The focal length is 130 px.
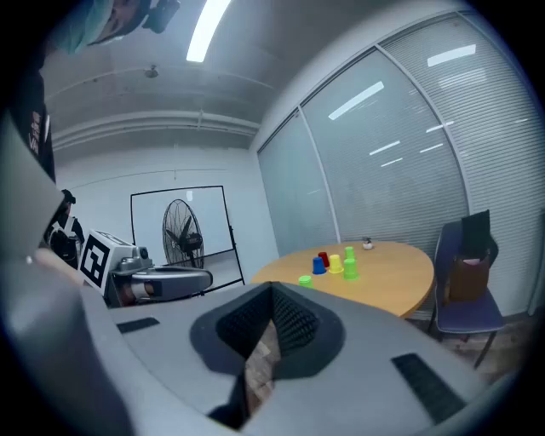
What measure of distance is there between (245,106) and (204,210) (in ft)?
6.92

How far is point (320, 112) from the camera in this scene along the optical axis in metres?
1.07

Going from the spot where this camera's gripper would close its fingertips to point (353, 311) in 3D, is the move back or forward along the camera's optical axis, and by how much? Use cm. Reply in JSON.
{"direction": "back", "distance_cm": 4.8}

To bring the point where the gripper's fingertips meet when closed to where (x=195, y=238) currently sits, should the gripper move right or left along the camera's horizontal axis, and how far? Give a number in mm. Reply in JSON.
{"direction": "left", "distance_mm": 716}

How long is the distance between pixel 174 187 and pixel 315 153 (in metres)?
1.94

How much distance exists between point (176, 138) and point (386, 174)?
2849 millimetres

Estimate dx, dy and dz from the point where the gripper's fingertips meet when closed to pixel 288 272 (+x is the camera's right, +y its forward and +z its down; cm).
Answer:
(8.8, 61.5, 26.2)

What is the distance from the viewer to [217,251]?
4.988 feet

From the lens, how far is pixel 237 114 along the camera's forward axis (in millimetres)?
1979

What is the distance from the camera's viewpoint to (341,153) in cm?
101.2

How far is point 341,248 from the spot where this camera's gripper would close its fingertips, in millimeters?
1018

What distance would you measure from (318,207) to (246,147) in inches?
73.45

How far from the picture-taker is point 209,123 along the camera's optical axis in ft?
5.22

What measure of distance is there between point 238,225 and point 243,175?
0.86 meters

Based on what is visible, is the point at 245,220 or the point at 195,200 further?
the point at 245,220

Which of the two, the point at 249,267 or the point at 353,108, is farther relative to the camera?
the point at 249,267

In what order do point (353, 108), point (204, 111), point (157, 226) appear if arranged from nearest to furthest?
point (353, 108), point (157, 226), point (204, 111)

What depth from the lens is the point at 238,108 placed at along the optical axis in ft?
6.45

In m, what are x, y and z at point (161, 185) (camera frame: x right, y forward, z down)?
(-1.646, 1.485, -0.486)

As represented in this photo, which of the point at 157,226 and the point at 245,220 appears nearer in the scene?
the point at 157,226

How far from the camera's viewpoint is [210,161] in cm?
191.2

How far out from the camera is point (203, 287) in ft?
0.61

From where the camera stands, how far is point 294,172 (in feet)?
4.97

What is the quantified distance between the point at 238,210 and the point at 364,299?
1.91m

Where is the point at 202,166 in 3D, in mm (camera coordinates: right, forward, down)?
(-1163, 1831, -839)

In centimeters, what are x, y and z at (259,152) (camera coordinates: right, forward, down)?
(-26.4, 208.3, -114.2)

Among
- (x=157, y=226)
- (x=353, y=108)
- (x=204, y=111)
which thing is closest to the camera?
(x=353, y=108)
